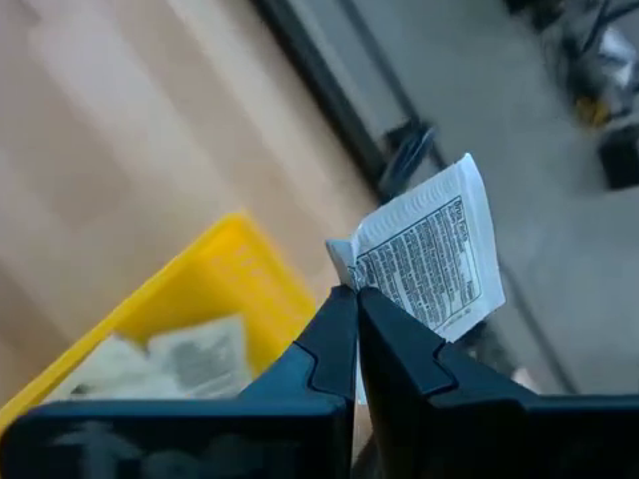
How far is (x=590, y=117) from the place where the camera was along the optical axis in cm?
253.2

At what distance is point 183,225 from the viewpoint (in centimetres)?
25.3

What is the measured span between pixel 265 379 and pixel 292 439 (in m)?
0.03

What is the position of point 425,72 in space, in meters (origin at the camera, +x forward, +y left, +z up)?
(1.762, -0.434, 0.685)

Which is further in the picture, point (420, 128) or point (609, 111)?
point (609, 111)

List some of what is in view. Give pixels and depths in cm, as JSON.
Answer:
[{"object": "white packet", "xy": [426, 268], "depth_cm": 11.7}]

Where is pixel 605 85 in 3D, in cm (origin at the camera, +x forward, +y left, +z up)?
(247.9, -166.7, 89.7)

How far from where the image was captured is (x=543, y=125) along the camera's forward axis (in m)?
2.25

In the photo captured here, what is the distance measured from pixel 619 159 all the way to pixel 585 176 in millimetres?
266

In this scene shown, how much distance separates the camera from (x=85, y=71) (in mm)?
233

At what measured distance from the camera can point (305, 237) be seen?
0.982ft

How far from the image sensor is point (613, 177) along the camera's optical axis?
8.369 ft

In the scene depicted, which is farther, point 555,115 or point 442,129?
point 555,115

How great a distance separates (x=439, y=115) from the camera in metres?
1.78

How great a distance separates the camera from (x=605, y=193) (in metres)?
2.54

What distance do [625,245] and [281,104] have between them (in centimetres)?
297.5

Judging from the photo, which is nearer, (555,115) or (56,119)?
(56,119)

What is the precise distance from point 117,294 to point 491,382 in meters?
0.21
